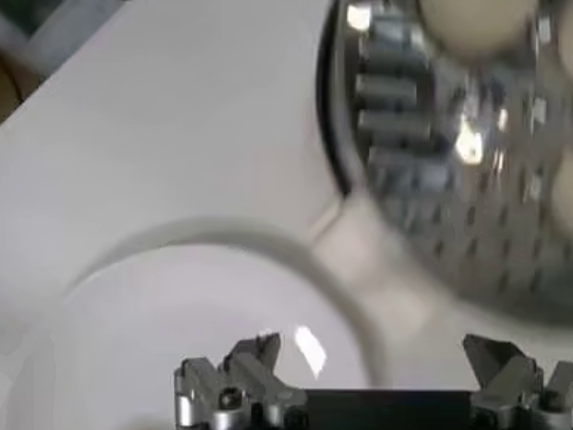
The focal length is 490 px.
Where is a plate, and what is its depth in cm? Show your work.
Pixel: (173, 303)
Edge pixels: (7, 413), (322, 294)
Apparent size = √((322 − 7)² + (413 − 294)²) = 337 px
True size ≈ 28.7 cm
Distance from the camera = focal length × true size ÷ apparent size = 490 × 28.7 ÷ 337 = 41.7 cm
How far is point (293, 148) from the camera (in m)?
0.454
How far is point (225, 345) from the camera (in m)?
0.444
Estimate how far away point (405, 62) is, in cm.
32.0
